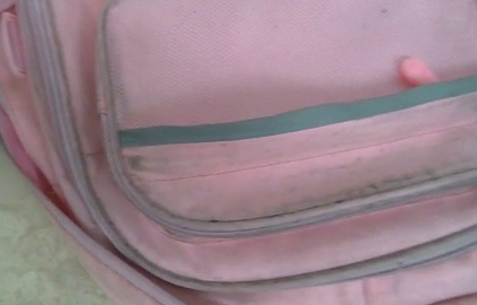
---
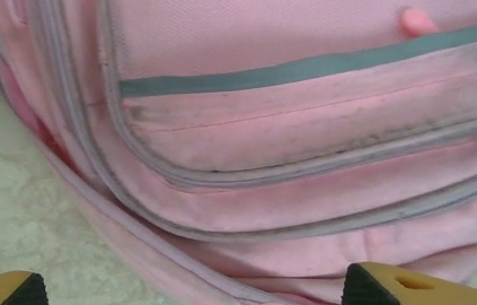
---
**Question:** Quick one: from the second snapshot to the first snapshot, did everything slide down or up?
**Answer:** Down

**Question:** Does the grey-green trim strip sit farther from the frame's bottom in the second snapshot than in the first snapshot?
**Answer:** Yes

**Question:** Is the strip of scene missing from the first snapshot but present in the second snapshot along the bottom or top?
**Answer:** Bottom

